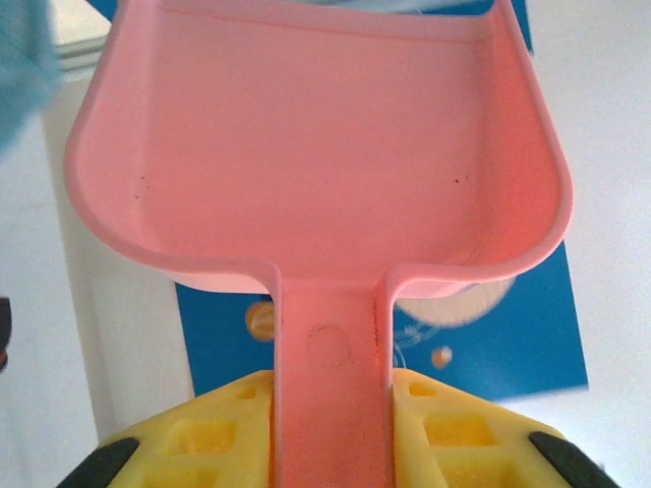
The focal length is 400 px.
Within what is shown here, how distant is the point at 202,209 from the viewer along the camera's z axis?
0.441 ft

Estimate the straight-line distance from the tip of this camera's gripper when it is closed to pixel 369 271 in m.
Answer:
0.05

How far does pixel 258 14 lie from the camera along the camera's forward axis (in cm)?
15.7

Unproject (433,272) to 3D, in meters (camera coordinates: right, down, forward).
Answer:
(0.025, 0.007, 0.092)

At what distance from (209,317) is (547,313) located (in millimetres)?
533

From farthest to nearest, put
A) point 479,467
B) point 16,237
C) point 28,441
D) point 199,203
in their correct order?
point 16,237, point 28,441, point 199,203, point 479,467

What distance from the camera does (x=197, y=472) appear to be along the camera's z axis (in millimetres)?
60

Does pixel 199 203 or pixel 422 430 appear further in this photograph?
pixel 199 203

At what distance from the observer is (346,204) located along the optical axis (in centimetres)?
13.9

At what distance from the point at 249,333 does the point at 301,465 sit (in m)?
0.59

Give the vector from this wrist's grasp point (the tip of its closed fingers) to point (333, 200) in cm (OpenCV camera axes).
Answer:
(0.1, -5.0, 4.6)

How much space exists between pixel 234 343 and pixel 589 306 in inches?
22.04

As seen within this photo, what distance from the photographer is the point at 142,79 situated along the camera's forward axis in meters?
0.14

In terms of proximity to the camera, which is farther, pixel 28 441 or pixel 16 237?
pixel 16 237

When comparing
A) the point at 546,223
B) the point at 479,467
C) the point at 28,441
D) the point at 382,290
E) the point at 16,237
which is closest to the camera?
the point at 479,467

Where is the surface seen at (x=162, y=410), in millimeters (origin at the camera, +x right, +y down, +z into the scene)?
(-266, 271, 646)

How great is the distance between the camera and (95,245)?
2.117 ft

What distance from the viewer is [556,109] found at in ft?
2.01

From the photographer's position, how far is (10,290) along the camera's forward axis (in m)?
0.48

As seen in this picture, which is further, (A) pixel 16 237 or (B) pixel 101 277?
(B) pixel 101 277

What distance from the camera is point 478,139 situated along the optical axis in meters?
0.15

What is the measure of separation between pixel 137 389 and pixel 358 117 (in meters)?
0.66

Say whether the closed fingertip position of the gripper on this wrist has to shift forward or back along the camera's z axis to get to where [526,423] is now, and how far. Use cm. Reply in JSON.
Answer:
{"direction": "back", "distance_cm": 2.4}

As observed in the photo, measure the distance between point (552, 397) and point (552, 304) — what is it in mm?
145

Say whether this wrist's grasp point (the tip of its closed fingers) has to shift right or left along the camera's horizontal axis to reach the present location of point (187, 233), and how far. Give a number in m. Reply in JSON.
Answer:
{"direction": "left", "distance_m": 0.047}

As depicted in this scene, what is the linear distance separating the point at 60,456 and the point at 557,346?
72.0 centimetres

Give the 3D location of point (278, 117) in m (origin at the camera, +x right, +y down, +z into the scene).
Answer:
(-0.018, -0.046, 0.147)
